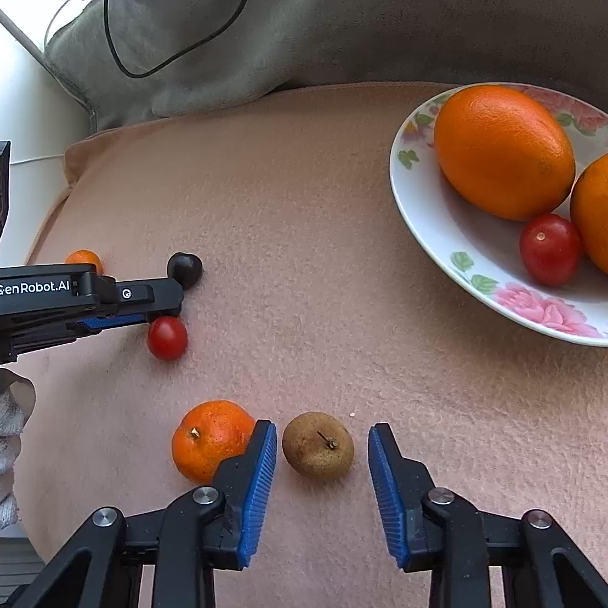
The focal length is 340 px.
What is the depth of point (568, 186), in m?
0.10
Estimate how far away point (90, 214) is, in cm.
28.9
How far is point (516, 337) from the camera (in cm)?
13.3
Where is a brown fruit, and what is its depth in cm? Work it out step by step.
Location: (317, 444)
Edges: (310, 477), (326, 414)
Size in the image = sqrt((326 - 310)**2 + (477 - 414)**2) = 65 px
True size ~ 2.5 cm
Distance from the camera = focal length * true size / size in the image = 340 * 2.5 / 65 = 13.1 cm
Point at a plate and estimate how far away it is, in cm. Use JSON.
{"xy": [595, 310], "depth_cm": 10.6}
